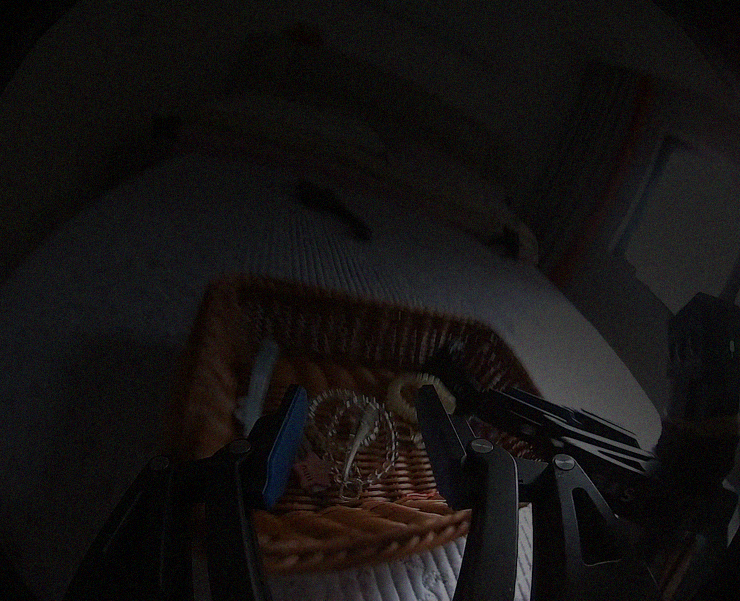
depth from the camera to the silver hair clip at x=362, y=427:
0.182 m
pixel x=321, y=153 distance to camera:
0.855 m
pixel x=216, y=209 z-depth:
0.414 m
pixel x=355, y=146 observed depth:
0.895 m
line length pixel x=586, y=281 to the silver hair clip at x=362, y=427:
2.080 m
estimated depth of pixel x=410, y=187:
1.000 m
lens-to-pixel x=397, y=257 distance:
0.540 m
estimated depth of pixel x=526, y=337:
0.502 m
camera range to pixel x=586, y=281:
1.531 m
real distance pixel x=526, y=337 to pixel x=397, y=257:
0.303 m
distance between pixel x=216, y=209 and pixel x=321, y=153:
0.587 m
